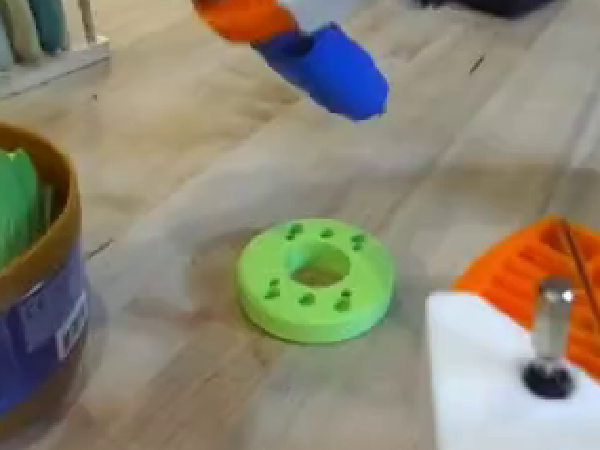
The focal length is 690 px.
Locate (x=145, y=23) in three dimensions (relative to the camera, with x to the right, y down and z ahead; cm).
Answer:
(-14.7, -19.5, 69.5)

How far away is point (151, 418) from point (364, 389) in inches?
3.99

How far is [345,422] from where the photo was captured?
33.4 cm

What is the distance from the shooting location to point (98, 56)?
2.048 feet

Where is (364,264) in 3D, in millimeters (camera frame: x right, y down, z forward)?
(37, 22, 395)

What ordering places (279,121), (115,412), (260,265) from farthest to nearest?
(279,121) → (260,265) → (115,412)

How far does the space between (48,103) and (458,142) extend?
32.0 cm

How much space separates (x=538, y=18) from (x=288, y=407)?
0.604m

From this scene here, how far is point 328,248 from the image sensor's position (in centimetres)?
40.7

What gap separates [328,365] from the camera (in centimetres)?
36.2

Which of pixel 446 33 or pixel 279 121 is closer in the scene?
pixel 279 121

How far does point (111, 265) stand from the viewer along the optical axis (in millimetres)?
420

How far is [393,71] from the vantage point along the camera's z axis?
0.639 meters

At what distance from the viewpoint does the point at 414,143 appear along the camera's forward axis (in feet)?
1.768

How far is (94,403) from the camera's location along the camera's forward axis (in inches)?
13.55

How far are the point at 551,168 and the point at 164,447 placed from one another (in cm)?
34.7

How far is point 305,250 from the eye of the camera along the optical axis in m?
0.409

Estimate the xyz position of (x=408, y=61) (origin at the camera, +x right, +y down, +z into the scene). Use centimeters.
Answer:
(10.5, -15.7, 65.6)

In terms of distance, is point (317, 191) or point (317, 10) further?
point (317, 191)

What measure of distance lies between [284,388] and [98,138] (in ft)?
0.878

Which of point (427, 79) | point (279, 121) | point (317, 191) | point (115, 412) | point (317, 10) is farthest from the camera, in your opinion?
point (427, 79)

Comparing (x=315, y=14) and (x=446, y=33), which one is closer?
(x=315, y=14)

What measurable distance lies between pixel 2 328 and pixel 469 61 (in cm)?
51.3
